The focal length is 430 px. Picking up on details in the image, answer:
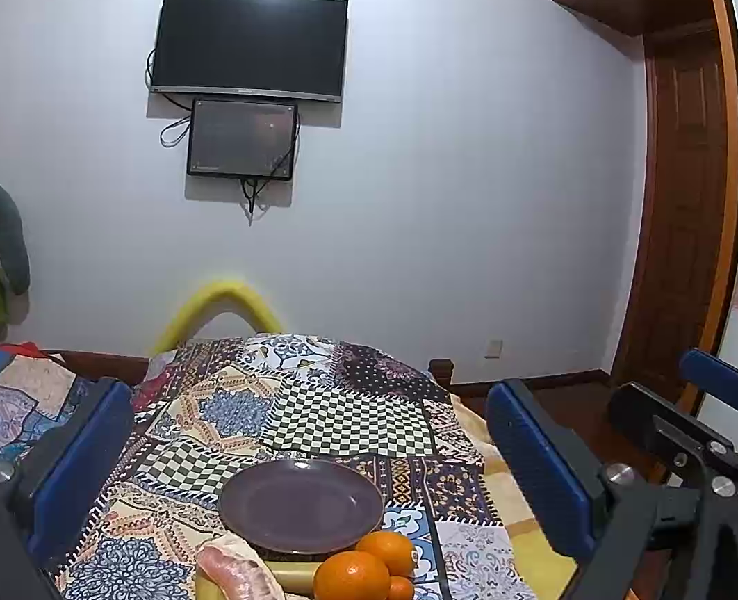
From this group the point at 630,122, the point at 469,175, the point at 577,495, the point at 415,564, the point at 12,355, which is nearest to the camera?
the point at 577,495

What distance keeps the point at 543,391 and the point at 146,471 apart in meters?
2.147

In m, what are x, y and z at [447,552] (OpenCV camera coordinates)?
(0.095, 0.280, 0.411)

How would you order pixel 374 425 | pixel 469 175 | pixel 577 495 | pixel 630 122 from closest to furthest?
pixel 577 495 → pixel 374 425 → pixel 469 175 → pixel 630 122

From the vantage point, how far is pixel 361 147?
5.276 feet

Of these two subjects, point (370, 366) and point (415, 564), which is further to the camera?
point (370, 366)

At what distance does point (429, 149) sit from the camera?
1.683 m

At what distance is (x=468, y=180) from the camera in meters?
1.763

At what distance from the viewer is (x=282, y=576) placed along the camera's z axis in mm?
341

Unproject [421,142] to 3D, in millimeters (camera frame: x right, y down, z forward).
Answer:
(227, -636, 1665)

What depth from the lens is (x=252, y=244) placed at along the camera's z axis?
1.604m

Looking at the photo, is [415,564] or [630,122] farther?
[630,122]

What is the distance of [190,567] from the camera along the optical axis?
0.343m

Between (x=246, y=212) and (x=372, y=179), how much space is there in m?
0.513

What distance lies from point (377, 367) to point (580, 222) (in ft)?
5.295

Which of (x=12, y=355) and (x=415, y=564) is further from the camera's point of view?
(x=12, y=355)

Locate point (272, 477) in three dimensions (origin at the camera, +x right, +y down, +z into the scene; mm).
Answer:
(-120, 235, 516)

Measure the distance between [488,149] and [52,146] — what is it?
184.5 centimetres

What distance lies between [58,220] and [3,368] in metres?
0.811

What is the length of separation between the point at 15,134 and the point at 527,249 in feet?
7.719

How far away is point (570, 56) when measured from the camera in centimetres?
174.1

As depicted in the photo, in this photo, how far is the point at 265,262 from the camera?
5.367 feet

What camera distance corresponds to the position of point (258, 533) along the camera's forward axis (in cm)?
40.2
